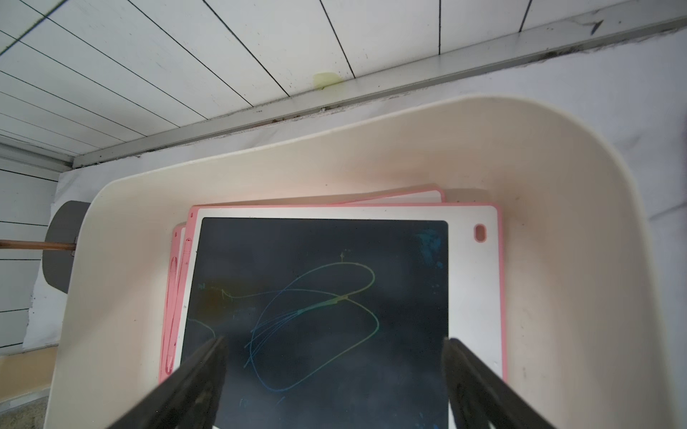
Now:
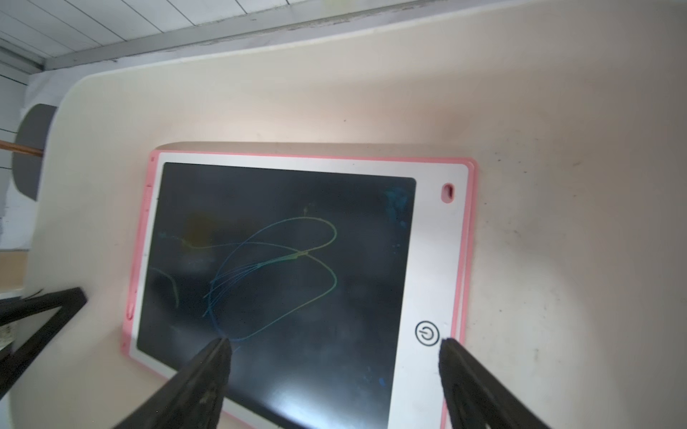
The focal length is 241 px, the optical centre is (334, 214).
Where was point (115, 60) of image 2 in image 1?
[138, 156]
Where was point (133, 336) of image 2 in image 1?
hidden
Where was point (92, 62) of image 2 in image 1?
[116, 163]
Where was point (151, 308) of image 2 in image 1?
hidden
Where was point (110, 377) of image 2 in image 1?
out of view
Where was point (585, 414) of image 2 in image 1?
out of view
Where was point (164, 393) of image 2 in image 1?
on the gripper
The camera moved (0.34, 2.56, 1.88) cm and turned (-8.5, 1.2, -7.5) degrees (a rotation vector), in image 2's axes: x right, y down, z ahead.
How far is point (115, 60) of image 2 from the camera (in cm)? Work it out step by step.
Same point in image 1: (138, 156)
Lens distortion: small, but non-square pixels can throw off triangulation
Depth by eye ≈ 31.9 cm
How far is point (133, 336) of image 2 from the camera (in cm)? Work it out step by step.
Same point in image 1: hidden, so can't triangulate
Depth by eye ≈ 22.9 cm
